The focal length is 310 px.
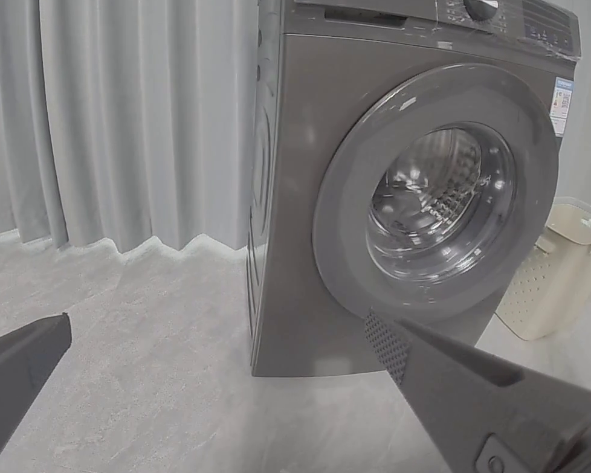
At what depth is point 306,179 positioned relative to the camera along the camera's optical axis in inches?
18.60

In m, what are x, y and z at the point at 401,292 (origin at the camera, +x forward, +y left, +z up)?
(0.651, -0.213, -0.115)

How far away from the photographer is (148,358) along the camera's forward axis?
719mm

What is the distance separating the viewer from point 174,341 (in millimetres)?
780

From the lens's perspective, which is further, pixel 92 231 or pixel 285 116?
pixel 92 231

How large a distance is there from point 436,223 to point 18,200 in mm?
1268

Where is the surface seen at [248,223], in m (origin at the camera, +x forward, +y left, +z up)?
(1.071, 0.157, 0.041)

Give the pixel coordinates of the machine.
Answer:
(405, 155)

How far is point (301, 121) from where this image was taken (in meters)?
0.424

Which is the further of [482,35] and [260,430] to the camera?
[260,430]

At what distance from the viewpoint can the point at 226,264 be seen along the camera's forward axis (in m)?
1.085

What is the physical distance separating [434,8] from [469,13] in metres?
0.063

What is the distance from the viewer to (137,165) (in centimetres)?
91.6

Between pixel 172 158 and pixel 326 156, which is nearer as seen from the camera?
pixel 326 156

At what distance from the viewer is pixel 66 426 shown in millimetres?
514

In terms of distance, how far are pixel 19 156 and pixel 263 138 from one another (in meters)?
0.854

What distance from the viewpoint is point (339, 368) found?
29.59 inches

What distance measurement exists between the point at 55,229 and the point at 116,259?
24.4 centimetres
